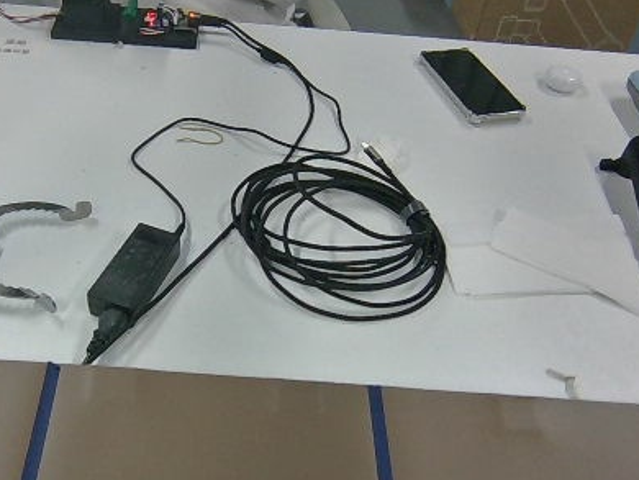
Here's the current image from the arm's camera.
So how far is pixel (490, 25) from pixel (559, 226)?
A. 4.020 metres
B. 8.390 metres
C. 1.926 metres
C. 1.926 metres
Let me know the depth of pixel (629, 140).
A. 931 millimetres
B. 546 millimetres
A. 931 millimetres
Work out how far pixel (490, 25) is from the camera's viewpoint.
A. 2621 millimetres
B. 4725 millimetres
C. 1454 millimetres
A. 2621 millimetres
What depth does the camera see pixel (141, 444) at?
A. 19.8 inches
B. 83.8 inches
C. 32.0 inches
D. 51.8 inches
A. 19.8 inches
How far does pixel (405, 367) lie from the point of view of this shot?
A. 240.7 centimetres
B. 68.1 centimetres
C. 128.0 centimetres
B. 68.1 centimetres
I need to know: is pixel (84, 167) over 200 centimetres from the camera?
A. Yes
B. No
B. No
